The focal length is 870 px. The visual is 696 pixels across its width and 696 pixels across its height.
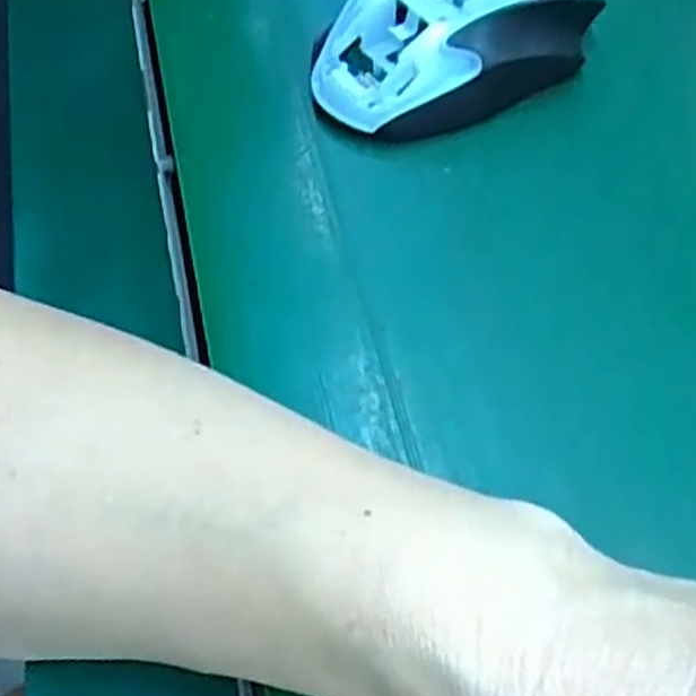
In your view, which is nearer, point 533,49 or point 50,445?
point 50,445

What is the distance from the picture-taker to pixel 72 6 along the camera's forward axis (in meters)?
0.434

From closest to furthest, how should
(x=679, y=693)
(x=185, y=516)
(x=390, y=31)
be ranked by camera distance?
(x=679, y=693) < (x=185, y=516) < (x=390, y=31)

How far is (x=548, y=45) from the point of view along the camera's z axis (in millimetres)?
311

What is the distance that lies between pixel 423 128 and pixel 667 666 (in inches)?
8.06

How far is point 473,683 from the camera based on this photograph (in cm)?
15.4

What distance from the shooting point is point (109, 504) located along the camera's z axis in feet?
0.576

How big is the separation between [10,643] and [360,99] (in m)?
0.203

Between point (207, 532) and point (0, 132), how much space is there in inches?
31.52

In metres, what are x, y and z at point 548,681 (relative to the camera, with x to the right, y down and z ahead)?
(0.035, 0.058, 0.153)

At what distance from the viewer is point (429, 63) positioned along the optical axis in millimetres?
296

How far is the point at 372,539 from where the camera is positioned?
0.168 metres

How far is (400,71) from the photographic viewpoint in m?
0.297

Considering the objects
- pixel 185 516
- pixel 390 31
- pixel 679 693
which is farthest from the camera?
pixel 390 31

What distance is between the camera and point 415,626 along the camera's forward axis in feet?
0.519

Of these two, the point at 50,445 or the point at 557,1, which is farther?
the point at 557,1

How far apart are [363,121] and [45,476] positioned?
0.177 metres

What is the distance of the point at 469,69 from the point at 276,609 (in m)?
0.204

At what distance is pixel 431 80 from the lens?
29.7 centimetres

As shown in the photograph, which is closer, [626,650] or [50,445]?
[626,650]

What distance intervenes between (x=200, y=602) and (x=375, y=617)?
35mm

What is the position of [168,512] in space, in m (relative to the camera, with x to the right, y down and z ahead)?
(-0.035, 0.032, 0.174)

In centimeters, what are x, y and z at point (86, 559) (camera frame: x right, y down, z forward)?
(-5.1, 4.2, 17.3)
